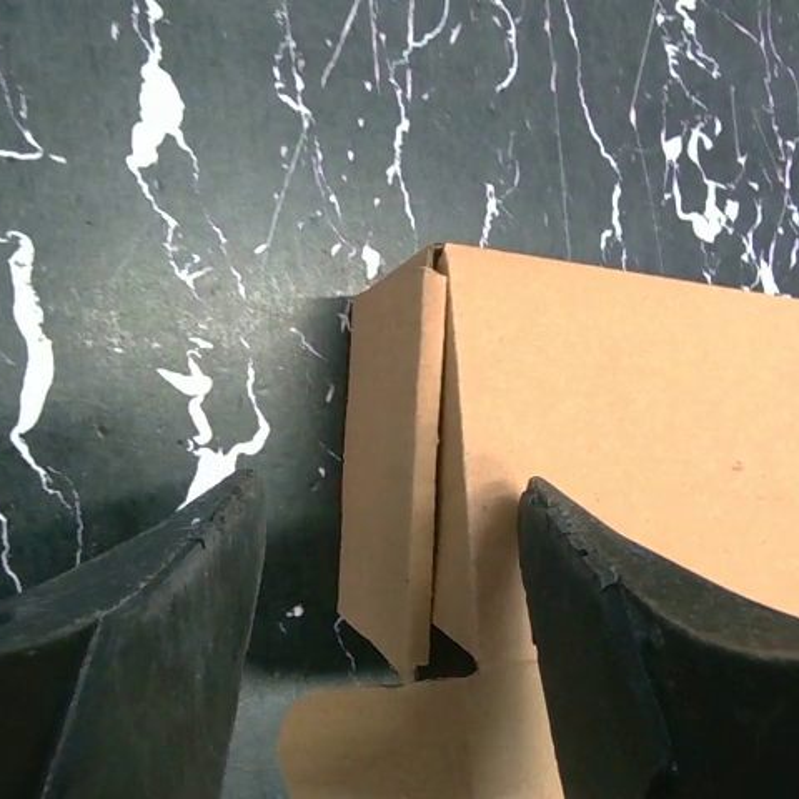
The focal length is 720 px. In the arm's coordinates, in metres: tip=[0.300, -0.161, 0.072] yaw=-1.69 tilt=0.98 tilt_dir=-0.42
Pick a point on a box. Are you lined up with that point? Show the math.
Box: pixel (728, 415)
Spot straight below the gripper: (308, 476)
Error right in the picture ~ 0.092 m
Error up in the picture ~ 0.018 m
Picture right, in the arm's axes = (cos(yaw), sin(yaw)) = (cos(-1.69), sin(-1.69)) = (-0.119, -0.993)
Picture up, in the arm's axes = (-sin(yaw), cos(yaw)) = (0.993, -0.119)
Move = error right * picture right + error up * picture up = 0.092 * (-0.119, -0.993) + 0.018 * (0.993, -0.119) = (0.007, -0.093) m
Target = tip + move = (0.300, -0.161) + (0.007, -0.093) = (0.307, -0.254) m
Distance to move = sqrt(0.007**2 + (-0.093)**2) = 0.093 m
Lined up (within 0.02 m)? 0.093 >= 0.02, so no
